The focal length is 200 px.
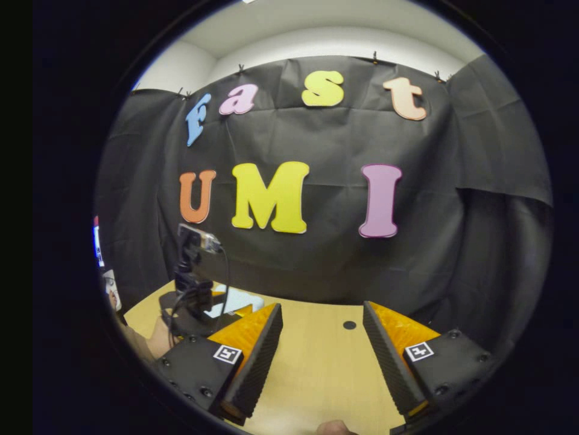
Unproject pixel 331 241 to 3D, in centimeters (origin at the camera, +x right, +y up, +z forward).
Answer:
(17.2, -11.2, 79.4)

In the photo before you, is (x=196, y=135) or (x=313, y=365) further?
(x=196, y=135)

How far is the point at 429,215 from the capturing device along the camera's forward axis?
2.238 feet

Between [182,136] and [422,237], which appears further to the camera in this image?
[182,136]

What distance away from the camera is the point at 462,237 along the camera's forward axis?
679 millimetres

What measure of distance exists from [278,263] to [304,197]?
0.354m

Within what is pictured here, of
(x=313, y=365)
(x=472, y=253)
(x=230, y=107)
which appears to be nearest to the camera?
(x=313, y=365)

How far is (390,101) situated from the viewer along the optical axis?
656 millimetres

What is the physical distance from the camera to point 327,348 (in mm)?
551

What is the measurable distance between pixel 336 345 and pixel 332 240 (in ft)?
1.563

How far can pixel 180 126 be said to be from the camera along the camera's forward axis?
0.954 m

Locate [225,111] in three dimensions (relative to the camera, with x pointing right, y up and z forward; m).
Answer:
(-0.349, 0.615, 0.844)

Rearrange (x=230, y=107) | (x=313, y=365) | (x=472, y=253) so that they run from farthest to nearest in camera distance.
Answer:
(x=230, y=107) → (x=472, y=253) → (x=313, y=365)

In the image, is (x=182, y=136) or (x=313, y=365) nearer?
(x=313, y=365)

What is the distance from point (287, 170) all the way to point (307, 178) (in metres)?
0.093

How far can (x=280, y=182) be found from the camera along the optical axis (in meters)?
0.822

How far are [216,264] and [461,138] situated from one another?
54.66 inches

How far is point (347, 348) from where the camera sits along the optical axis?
53.7 centimetres

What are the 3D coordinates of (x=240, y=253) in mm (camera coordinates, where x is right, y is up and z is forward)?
(-236, -185, 906)

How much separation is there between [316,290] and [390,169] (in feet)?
2.242

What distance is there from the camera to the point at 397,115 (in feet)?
2.167

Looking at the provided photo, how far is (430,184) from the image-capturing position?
668mm

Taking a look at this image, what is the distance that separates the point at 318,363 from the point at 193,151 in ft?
3.928
